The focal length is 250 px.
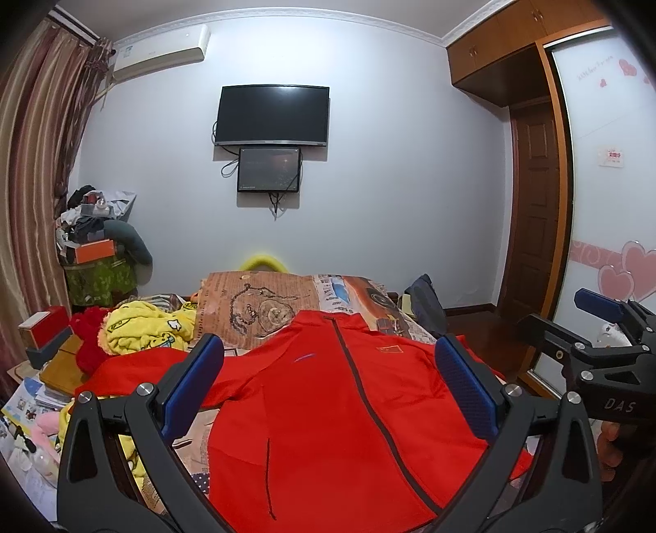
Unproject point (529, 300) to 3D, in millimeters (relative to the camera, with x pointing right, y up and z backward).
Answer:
(1702, -310, -1623)

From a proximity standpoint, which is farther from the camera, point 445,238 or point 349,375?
point 445,238

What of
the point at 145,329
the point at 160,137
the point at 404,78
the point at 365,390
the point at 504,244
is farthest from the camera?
the point at 504,244

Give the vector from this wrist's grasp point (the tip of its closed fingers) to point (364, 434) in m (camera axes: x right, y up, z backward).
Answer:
(0.053, -0.216, -0.177)

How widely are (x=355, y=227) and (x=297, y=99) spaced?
3.150 feet

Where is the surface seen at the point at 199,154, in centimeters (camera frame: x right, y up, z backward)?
(-86.1, 72.6, -139.9)

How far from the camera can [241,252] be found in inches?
63.58

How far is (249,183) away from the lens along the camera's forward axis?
4.736 feet

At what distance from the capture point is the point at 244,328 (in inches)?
28.36

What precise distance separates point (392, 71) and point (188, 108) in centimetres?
150.7

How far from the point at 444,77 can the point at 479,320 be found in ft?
7.05

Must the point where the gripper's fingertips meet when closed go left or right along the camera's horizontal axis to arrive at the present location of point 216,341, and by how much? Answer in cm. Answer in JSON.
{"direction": "left", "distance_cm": 5.3}

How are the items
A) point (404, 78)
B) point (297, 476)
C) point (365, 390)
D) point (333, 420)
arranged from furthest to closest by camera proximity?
point (404, 78) > point (365, 390) > point (333, 420) > point (297, 476)

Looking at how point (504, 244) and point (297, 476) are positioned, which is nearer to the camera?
point (297, 476)

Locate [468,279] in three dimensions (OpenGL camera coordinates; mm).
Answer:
(1242, -135, -1995)

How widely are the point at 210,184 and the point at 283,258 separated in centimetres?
70.5

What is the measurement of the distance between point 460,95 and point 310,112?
1346 mm

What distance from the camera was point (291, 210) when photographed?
160.8 cm

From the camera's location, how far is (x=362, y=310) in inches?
33.25

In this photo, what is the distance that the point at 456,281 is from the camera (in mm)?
1974

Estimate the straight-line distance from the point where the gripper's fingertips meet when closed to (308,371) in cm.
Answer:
40.3

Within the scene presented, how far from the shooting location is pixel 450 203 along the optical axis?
1.79 metres

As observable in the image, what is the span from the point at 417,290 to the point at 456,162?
1079mm

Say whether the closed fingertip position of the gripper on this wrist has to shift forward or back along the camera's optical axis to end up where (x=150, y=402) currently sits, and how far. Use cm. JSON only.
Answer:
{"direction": "back", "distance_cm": 7.2}

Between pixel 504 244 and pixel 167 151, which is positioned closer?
pixel 167 151

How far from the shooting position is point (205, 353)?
9.6 cm

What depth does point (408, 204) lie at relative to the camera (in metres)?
1.73
